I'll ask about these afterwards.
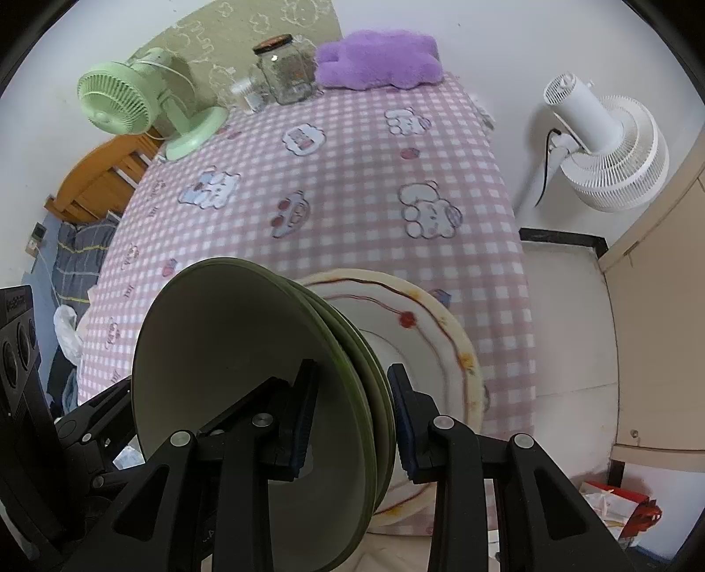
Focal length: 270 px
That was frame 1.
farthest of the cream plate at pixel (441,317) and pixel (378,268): Pixel (378,268).
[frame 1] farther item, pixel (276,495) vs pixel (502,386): Pixel (502,386).
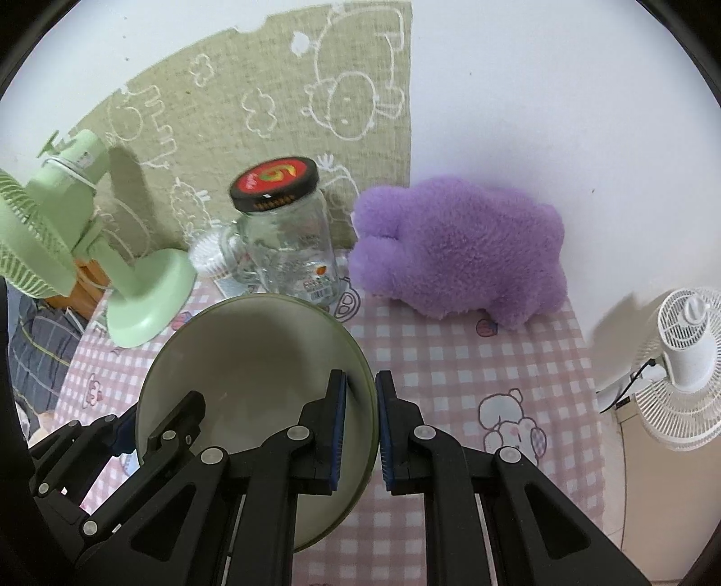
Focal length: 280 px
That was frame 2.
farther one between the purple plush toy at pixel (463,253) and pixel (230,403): The purple plush toy at pixel (463,253).
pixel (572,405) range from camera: 8 inches.
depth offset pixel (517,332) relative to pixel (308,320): 4 inches.
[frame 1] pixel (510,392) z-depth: 8 inches.
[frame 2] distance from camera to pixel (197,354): 6 inches.
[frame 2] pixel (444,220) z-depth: 9 inches.
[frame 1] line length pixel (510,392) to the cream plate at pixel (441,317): 4 inches.
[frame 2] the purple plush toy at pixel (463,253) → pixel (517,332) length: 4 inches.
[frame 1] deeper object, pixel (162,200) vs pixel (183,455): Pixel (162,200).
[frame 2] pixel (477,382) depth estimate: 9 inches.
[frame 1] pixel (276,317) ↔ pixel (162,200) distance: 18 inches.
